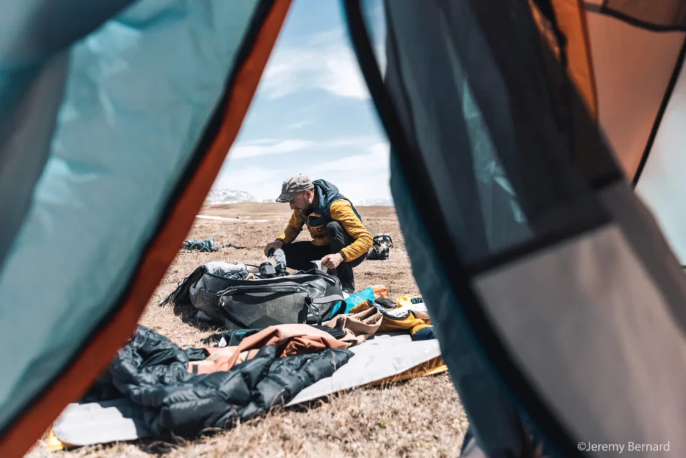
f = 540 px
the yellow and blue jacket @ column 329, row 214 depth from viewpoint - 158.9 in.
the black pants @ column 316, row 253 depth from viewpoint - 167.6 in.
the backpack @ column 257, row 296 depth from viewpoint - 123.1 in.
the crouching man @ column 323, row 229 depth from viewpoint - 163.0 in.
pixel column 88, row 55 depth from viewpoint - 54.8 in.
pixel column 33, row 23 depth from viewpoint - 55.4 in.
